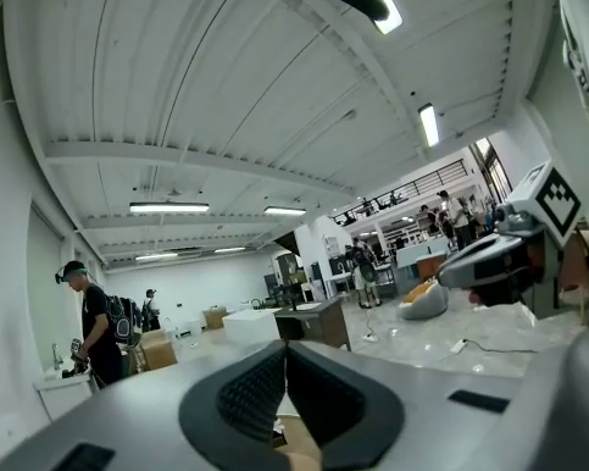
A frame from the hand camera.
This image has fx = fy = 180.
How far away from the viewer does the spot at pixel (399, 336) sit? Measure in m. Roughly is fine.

approximately 2.2 m

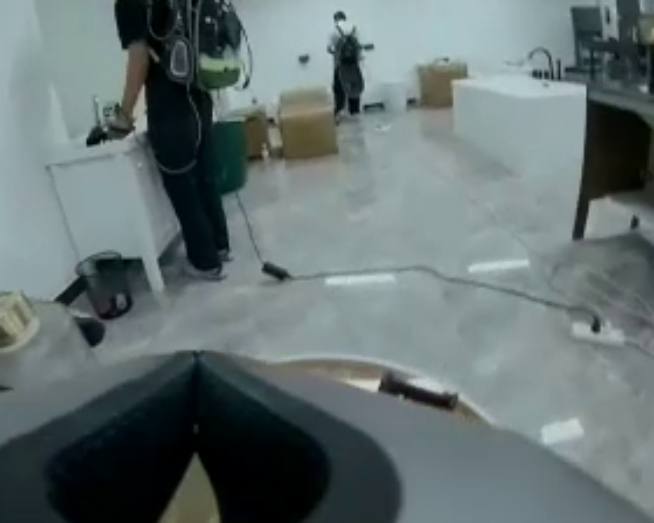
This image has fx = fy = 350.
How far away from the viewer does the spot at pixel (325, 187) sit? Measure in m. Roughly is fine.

approximately 3.0 m

